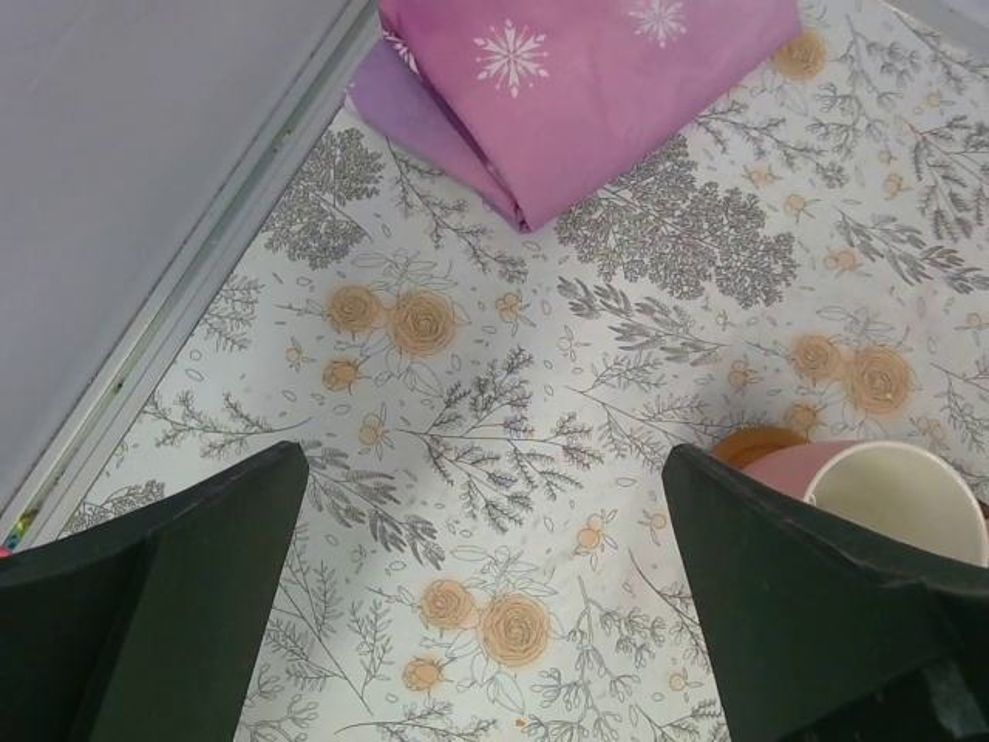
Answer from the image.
How much does the wrist need to advance for the fingertips to be even with the round brown wooden coaster seen at (750,444)? Give it in inches. Number only.
Answer: 4.4
How much does the wrist need to advance for the fingertips to be even with the pink cup? Give it in inches. Number only.
Answer: 2.2
how much do we shift the wrist sideways to center the fingers on the pink cup
Give it in inches.
Answer: 7.3 right
how much to nudge the hand left or right for the round brown wooden coaster seen at (750,444)
Give it in inches.
Answer: 5.9 right
